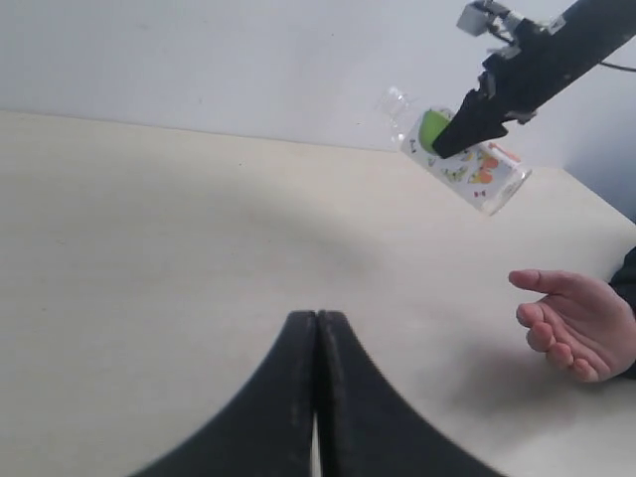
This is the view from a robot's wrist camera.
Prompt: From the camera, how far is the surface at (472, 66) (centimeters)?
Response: It's 76.5 cm away.

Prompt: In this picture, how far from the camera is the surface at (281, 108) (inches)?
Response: Roughly 27.1 in.

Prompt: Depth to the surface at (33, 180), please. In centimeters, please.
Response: It's roughly 47.6 cm from the lens.

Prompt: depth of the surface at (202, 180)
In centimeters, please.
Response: The surface at (202, 180) sits about 57.0 cm away.

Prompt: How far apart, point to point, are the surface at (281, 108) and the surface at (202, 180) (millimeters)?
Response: It's about 181 mm.

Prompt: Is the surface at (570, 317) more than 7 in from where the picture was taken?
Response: Yes

